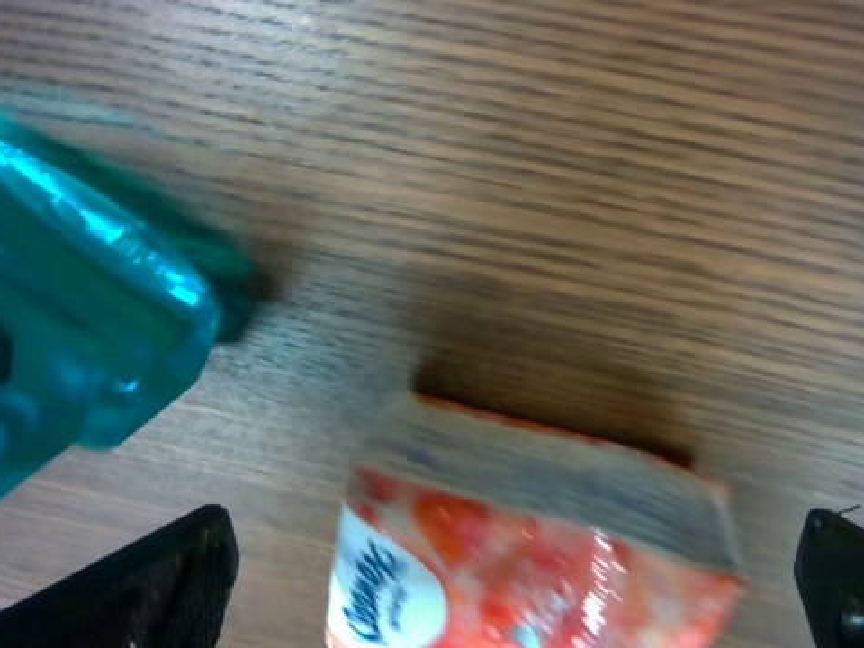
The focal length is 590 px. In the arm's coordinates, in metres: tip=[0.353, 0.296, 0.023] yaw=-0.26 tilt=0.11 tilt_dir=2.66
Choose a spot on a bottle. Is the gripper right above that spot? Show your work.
Bottle: at (83, 312)
Spot straight below the gripper: (519, 509)
Offset right in the picture ≈ -0.078 m
Offset up in the picture ≈ 0.031 m
Picture right, in the arm's axes = (cos(yaw), sin(yaw)) = (cos(-0.26), sin(-0.26)) = (0.966, -0.257)
Picture up, in the arm's axes = (-sin(yaw), cos(yaw)) = (0.257, 0.966)
Move = offset right × picture right + offset up × picture up = -0.078 × (0.966, -0.257) + 0.031 × (0.257, 0.966) = (-0.067, 0.050) m
Goal = tip + move = (0.353, 0.296) + (-0.067, 0.050) = (0.286, 0.346) m
Distance to move = √((-0.067)² + 0.050²) = 0.084 m
Lined up (within 0.02 m)? 0.084 ≥ 0.02, so no
